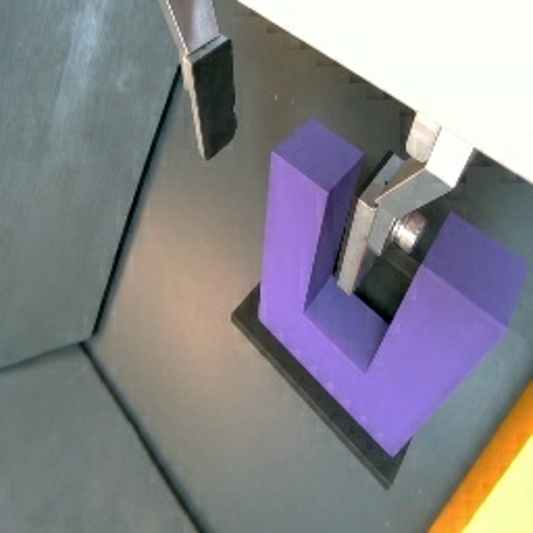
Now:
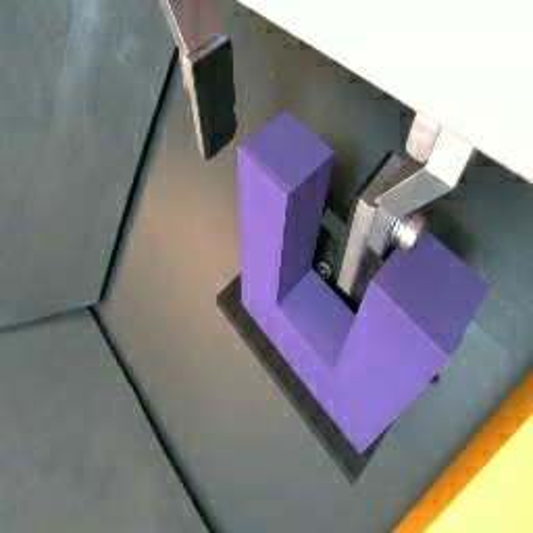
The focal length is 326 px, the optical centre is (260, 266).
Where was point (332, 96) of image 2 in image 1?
[338, 113]
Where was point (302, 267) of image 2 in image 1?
[328, 270]
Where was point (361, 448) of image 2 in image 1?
[393, 450]
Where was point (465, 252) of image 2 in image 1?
hidden
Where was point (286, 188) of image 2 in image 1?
[326, 186]
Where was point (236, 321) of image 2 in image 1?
[254, 336]
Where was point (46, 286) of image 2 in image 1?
[34, 323]
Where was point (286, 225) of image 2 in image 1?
[322, 225]
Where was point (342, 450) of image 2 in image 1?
[374, 455]
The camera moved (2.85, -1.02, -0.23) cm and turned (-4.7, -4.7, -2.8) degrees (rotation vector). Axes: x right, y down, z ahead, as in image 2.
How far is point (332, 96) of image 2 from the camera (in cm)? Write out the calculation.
Same point in image 1: (338, 113)
Lens distortion: small, but non-square pixels can throw off triangulation
Depth by eye: about 21.3 cm
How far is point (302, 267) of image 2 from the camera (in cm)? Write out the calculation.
Same point in image 1: (328, 270)
Lens distortion: small
Without the rotation = (328, 270) rotated by (4.7, 4.7, 2.8) degrees = (357, 247)
Shift in x = 357 - 302 = 55 px
Pixels from centre = 357 - 260 = 97 px
Depth = (focal length * move right - pixels from centre * move ahead) / shift = (326 * 2.85 - 97 * (-0.23)) / 55 = (929.1 - (-22.31)) / 55 = 951.41 / 55 = 17.3 cm
